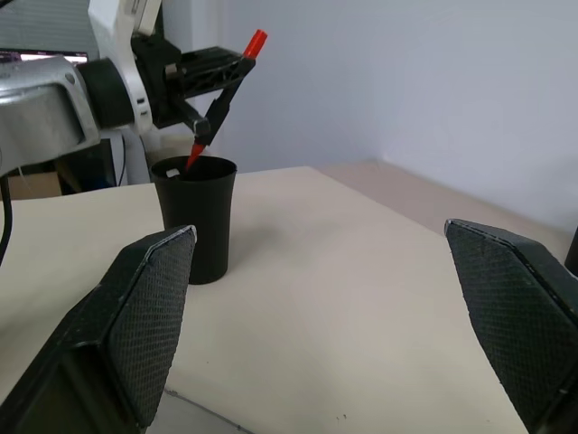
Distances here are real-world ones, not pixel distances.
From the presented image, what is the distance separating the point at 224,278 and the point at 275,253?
7.1 cm

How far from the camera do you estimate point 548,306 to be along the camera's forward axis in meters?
0.062

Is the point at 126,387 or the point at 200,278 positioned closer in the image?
the point at 126,387

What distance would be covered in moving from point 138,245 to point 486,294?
0.259ft

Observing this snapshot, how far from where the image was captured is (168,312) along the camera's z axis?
8.0 centimetres

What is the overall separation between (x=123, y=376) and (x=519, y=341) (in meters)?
0.075

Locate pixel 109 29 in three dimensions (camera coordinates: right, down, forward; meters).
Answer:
(-0.110, -0.118, 0.222)

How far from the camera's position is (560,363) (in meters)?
0.060

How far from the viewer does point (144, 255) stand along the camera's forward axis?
0.240 ft

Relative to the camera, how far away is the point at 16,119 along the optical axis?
206 mm

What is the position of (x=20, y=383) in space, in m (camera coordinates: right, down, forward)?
(-0.040, 0.025, 0.053)

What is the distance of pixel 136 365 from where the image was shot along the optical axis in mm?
65

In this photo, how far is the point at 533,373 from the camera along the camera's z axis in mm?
66

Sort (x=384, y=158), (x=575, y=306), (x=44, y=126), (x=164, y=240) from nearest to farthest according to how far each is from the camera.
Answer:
1. (x=575, y=306)
2. (x=164, y=240)
3. (x=44, y=126)
4. (x=384, y=158)

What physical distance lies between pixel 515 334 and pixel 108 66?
0.266m

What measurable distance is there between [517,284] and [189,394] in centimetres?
22.7

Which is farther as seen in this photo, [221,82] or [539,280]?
[221,82]

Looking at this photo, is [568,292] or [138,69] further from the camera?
[138,69]

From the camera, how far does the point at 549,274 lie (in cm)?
6.6

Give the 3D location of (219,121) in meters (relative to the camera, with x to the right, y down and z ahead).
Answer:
(-0.053, -0.077, 0.291)

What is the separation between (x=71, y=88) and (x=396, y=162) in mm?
663

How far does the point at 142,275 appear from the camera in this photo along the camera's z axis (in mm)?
68

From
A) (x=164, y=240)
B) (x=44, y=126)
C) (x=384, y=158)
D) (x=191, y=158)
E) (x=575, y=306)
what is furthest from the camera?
(x=384, y=158)
